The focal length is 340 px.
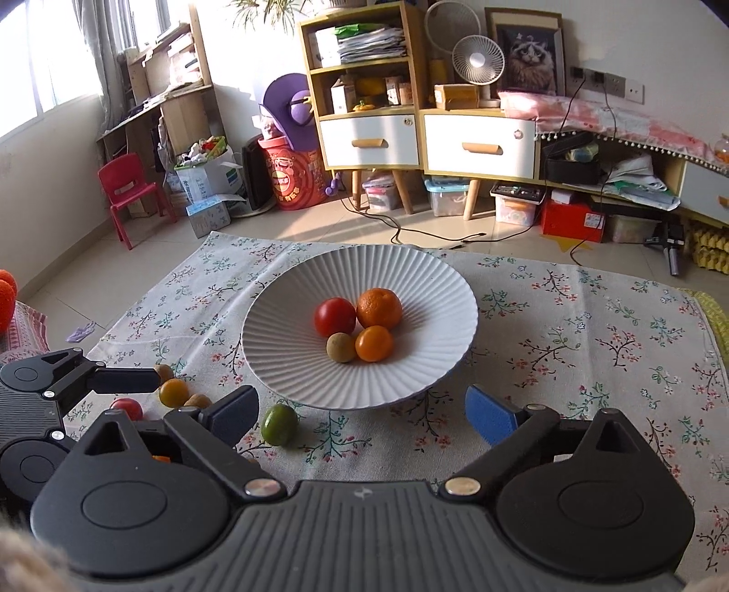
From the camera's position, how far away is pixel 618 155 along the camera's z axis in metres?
0.760

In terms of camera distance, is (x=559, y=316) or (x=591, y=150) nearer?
(x=559, y=316)

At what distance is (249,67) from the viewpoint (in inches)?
49.27

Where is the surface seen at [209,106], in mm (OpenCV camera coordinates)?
(-842, -1123, 1494)

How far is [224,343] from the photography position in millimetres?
340

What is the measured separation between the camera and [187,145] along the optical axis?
147.4 cm

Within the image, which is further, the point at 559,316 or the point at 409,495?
the point at 559,316

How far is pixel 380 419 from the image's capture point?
246mm

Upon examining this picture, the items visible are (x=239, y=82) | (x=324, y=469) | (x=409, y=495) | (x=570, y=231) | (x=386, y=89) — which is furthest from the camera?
(x=239, y=82)

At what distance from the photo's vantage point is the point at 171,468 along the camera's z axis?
54 mm

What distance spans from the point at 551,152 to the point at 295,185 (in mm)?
996

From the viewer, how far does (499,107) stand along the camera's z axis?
904 millimetres

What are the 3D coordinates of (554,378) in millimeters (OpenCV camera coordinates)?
(159, 56, 243)

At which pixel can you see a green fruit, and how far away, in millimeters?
(279, 425), 238 millimeters

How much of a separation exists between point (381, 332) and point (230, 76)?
1724 mm

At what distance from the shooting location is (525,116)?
79.7 cm

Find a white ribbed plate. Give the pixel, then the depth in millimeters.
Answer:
[273, 364], 267 millimeters

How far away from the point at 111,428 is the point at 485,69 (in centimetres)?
121.1

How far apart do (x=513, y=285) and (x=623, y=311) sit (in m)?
0.131
